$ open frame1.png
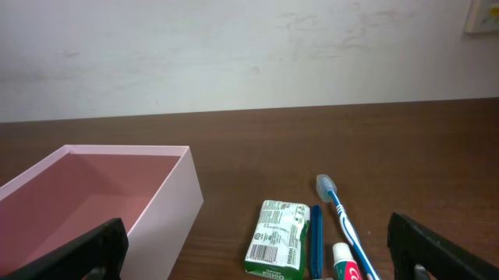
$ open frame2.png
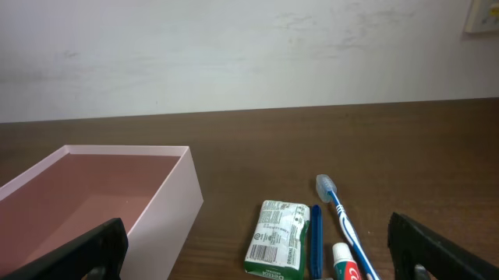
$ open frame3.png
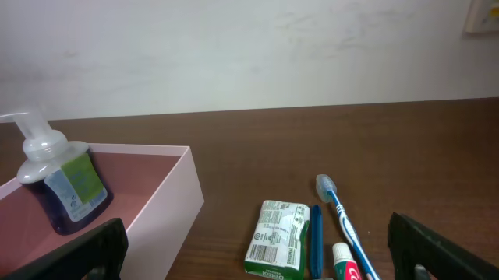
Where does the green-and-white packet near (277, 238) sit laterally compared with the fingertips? right by 3.0 cm
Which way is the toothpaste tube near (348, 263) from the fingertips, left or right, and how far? right by 9.2 cm
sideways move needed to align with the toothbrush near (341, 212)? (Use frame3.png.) right by 10.9 cm
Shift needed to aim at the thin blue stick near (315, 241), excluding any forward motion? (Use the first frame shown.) right by 7.2 cm; down by 14.0 cm
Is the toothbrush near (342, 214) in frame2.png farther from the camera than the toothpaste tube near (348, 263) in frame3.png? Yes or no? yes
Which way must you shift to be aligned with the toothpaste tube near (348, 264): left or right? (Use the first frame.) right
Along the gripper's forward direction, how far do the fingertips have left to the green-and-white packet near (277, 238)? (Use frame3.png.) 11.8 cm
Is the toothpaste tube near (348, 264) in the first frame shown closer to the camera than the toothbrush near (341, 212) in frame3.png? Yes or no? yes
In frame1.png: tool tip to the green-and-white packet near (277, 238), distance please 17.5 cm
